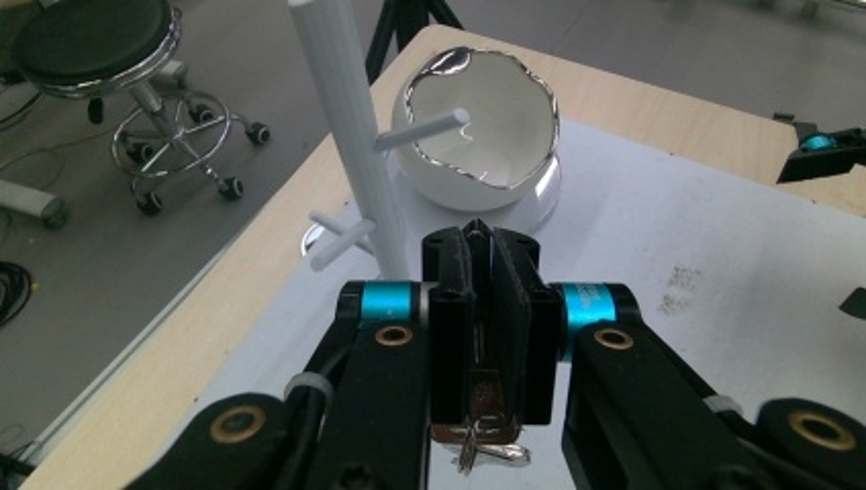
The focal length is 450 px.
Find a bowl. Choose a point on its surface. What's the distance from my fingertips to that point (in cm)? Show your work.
Where the fingertips would meet: at (470, 274), depth: about 11.4 cm
Bowl: at (472, 152), depth: about 39.7 cm
Forward = object depth - fingertip depth = 39.7 - 11.4 = 28.3 cm
Right of the fingertips: about 2.6 cm
Down from the fingertips: about -9.1 cm
Total distance = sqrt(forward^2 + right^2 + down^2) = sqrt(28.3^2 + 2.6^2 + (-9.1)^2) = 29.8 cm
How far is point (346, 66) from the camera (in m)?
0.154
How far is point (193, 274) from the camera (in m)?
1.117
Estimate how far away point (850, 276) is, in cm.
36.0
